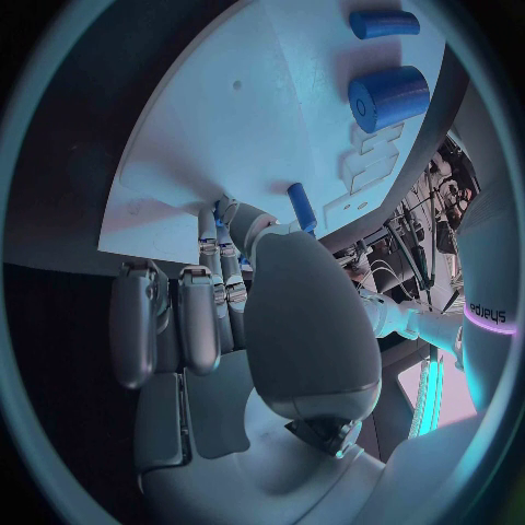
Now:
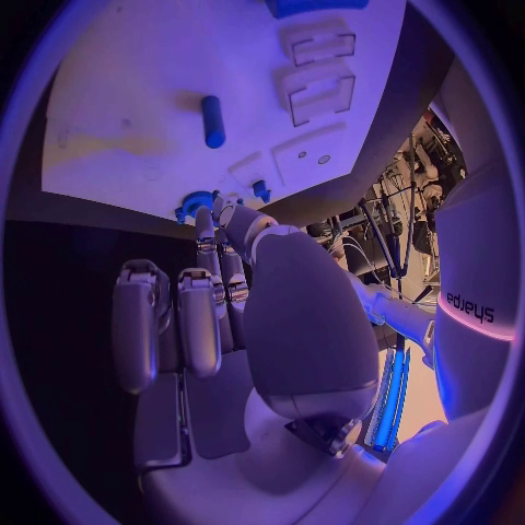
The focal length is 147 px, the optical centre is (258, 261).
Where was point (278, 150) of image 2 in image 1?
[329, 207]
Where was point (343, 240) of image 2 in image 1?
[369, 258]
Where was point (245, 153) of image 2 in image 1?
hidden
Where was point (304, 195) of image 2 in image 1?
[340, 231]
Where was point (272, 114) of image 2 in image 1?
[332, 184]
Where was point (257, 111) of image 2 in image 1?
[322, 183]
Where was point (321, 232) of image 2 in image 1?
[345, 252]
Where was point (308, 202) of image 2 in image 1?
[342, 235]
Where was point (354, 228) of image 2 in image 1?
[378, 243]
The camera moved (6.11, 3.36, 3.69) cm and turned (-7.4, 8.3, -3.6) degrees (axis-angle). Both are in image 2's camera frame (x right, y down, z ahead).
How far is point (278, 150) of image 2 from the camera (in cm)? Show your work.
Match in image 1: (329, 207)
Lens distortion: too large to triangulate
Depth: about 18.5 cm
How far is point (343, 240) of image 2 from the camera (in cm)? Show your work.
Match in image 1: (369, 258)
Lens distortion: too large to triangulate
Depth: about 132.7 cm
